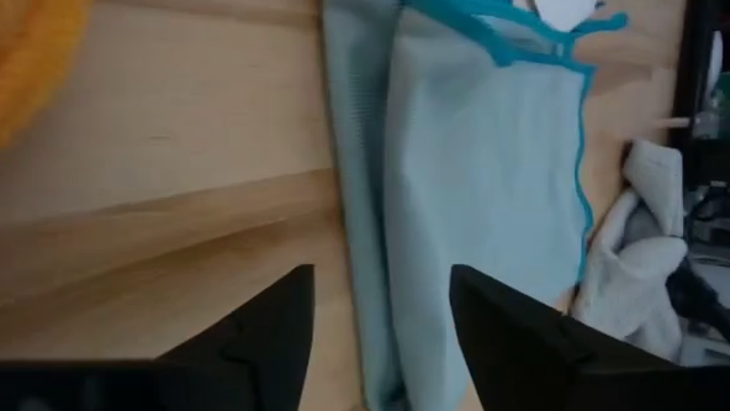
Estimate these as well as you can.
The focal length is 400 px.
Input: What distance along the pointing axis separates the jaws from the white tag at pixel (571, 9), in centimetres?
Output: 16.3 centimetres.
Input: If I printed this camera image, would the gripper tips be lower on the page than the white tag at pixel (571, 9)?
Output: Yes.
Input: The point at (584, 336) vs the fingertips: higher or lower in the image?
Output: Lower.
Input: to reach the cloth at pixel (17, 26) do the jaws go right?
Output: No.
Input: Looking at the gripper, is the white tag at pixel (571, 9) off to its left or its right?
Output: Right.
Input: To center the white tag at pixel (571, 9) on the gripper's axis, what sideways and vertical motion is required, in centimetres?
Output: 11.9 centimetres to the right, then 9.0 centimetres up.
